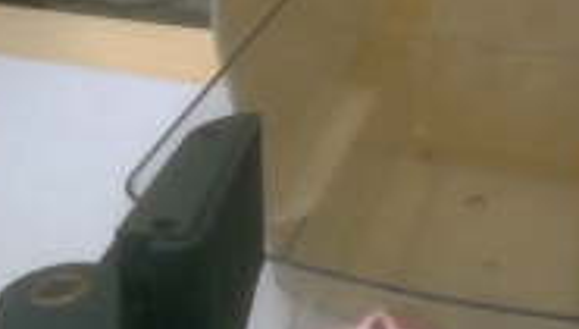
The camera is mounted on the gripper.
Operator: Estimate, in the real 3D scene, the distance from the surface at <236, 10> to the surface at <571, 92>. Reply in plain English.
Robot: The 3D distance between the surface at <236, 10> and the surface at <571, 92> comes to 191 millimetres.
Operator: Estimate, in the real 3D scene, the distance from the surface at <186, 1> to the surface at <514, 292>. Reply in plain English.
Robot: The 3D distance between the surface at <186, 1> and the surface at <514, 292> comes to 1723 millimetres.
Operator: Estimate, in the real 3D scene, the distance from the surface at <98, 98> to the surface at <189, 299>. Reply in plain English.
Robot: The 3D distance between the surface at <98, 98> and the surface at <189, 299> comes to 416 millimetres.
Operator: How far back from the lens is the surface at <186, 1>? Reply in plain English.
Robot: Relative to the camera, the surface at <186, 1> sits at a depth of 1888 millimetres.
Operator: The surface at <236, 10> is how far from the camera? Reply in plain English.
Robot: The distance between the lens and the surface at <236, 10> is 174 millimetres.
